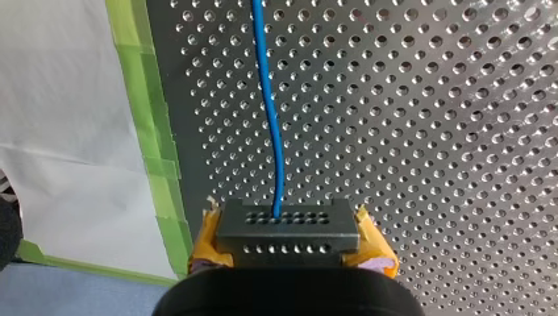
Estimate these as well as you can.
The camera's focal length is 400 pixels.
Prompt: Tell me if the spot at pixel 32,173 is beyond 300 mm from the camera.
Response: yes

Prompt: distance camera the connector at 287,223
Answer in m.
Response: 0.121

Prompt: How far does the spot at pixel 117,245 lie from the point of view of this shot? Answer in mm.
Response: 565

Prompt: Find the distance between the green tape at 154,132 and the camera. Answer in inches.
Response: 16.5

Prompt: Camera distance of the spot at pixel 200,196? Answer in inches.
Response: 18.1

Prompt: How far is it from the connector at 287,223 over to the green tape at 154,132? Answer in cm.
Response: 33.3

